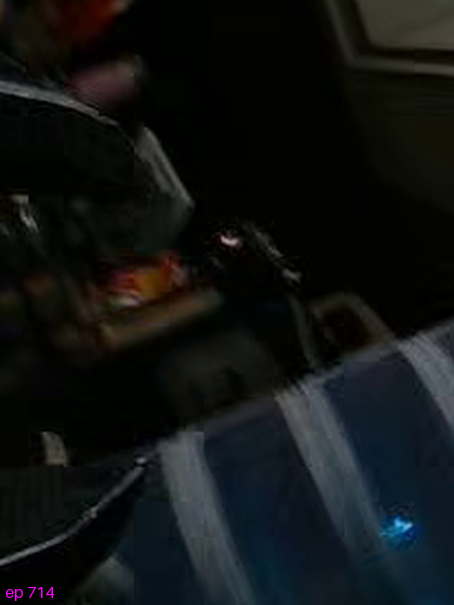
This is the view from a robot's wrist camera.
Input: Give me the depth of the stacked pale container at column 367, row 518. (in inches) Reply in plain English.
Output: About 25.0 inches.
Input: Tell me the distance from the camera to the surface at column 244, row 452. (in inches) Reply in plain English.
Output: I'd estimate 25.8 inches.
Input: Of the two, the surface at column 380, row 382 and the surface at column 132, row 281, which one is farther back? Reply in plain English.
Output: The surface at column 132, row 281, it's more distant.
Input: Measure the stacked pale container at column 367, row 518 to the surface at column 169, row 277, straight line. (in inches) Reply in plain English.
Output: Roughly 24.7 inches.
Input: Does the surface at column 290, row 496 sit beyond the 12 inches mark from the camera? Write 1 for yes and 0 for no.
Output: 1
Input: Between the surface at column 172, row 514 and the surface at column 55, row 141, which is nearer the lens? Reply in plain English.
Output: It's the surface at column 55, row 141.
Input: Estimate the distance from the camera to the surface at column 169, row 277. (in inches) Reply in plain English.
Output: Close to 47.6 inches.
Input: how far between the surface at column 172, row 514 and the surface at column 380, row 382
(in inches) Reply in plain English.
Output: My estimate is 7.2 inches.
